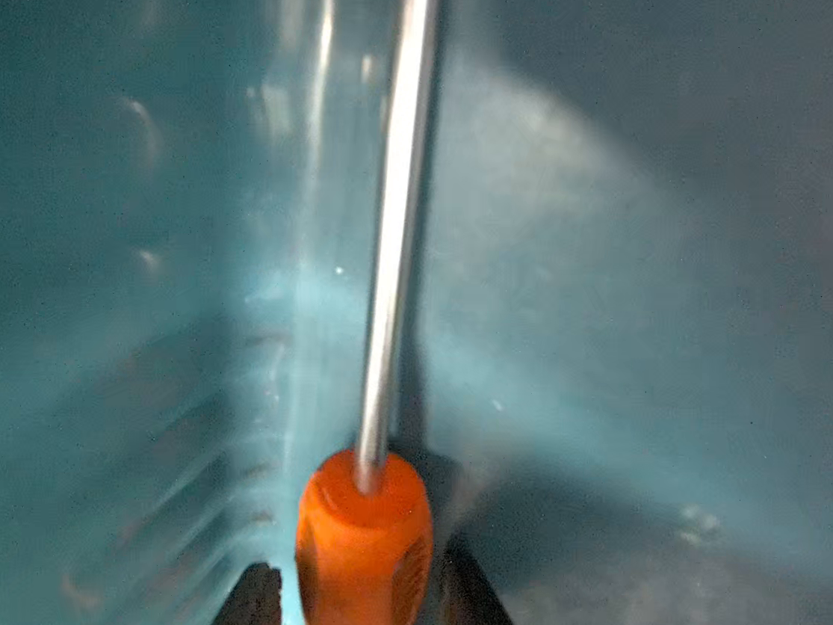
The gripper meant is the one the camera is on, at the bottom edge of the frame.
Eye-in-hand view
Across and up/down, how far is the screwdriver near x=383, y=315 from where the TCP is pointing? Roughly is fine.
Right: 0 cm / up: 5 cm.
